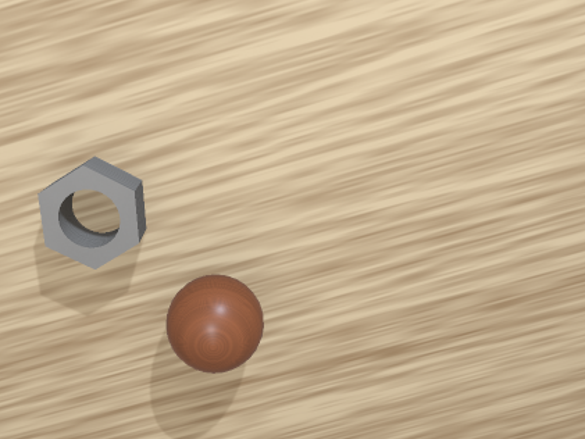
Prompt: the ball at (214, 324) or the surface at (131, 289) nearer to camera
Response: The ball at (214, 324)

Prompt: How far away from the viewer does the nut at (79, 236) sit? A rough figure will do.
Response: 244 millimeters

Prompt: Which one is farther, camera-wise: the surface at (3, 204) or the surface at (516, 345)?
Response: The surface at (516, 345)

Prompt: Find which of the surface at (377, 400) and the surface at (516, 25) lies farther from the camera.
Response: The surface at (377, 400)

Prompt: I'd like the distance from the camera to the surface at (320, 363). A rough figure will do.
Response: 286 millimeters

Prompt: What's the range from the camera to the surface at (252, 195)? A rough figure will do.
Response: 258 millimeters

